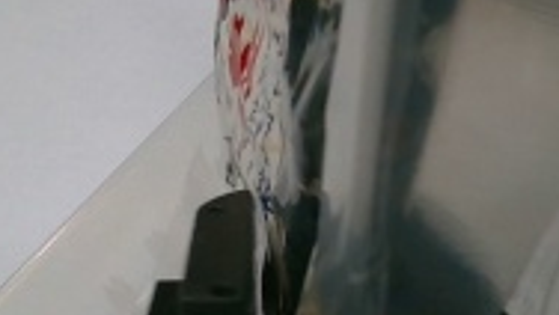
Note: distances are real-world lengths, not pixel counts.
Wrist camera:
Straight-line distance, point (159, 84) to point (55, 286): 14 centimeters.
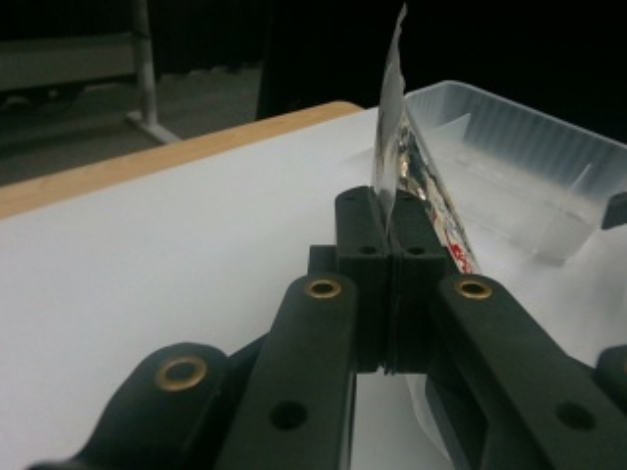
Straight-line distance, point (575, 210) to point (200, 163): 41 centimeters.
